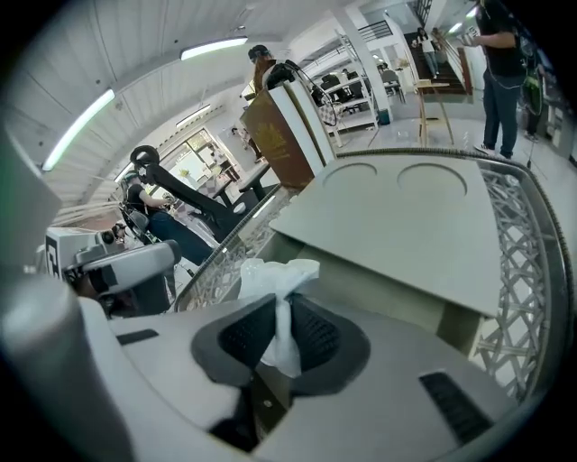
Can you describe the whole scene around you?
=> My gripper is holding a crumpled white tissue or cloth above an open box with a pale, flat cover, set in a tray with see-through patterned sides. Behind it is a bright indoor workspace with ceiling lights, shelves and a brown box-like object. Several people are around the room, along with what looks like other robotic equipment.
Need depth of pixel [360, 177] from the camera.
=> roughly 17.0 cm
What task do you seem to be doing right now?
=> I seem to be pulling a white tissue or thin cloth out of a box, or putting it in.
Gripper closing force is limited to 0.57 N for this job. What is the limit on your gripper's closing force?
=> 0.57 N
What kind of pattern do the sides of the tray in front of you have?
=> A criss-cross lattice pattern
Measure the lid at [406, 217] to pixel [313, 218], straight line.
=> roughly 10.0 cm
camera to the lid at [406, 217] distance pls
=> roughly 10.2 cm
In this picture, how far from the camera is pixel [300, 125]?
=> roughly 22.3 cm
